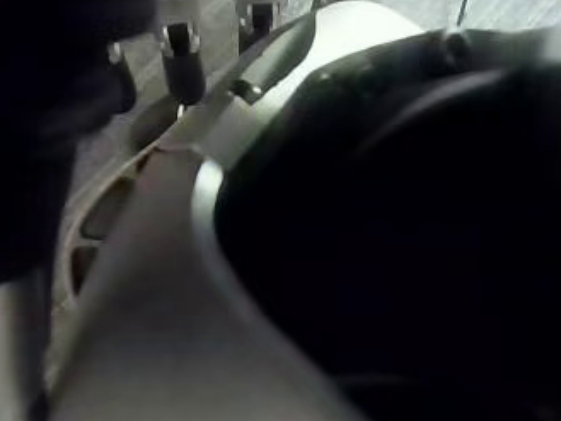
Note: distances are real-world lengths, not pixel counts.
spatial distance the point at (103, 67) to the point at (278, 375):
0.042 metres
line length the point at (200, 406) to the point at (154, 331):
0.014 metres
depth reading for the point at (207, 230):
0.082 metres
distance camera to the point at (195, 420):
0.063 metres
depth of the point at (278, 375):
0.063 metres
the point at (103, 67) depth from viewpoint:
0.055 metres
far object the point at (408, 48) vs the point at (154, 331):
the point at (408, 48)
